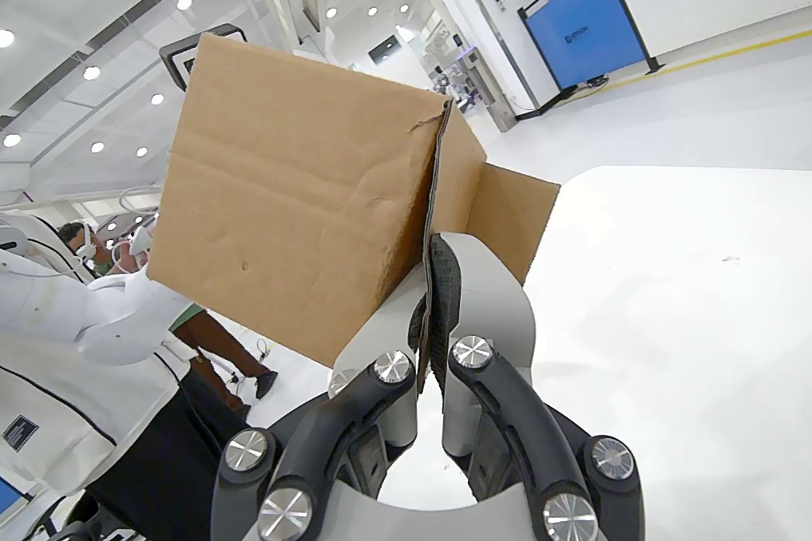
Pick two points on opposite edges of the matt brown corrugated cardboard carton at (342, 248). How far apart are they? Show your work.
Physical size ≈ 8.5 cm
Edges: (313, 358), (388, 82)
Apparent size = √((388 − 313)² + (358 − 82)²) = 286 px
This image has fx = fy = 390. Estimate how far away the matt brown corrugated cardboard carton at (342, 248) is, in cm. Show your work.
Distance from the camera = focal length × physical size ÷ apparent size = 390 × 8.5 ÷ 286 = 11.6 cm
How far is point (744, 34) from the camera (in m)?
2.599
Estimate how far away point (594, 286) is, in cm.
41.5
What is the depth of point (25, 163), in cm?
465.8
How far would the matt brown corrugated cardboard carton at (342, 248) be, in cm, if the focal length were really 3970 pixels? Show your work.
Distance from the camera = focal length × physical size ÷ apparent size = 3970 × 8.5 ÷ 286 = 118.0 cm
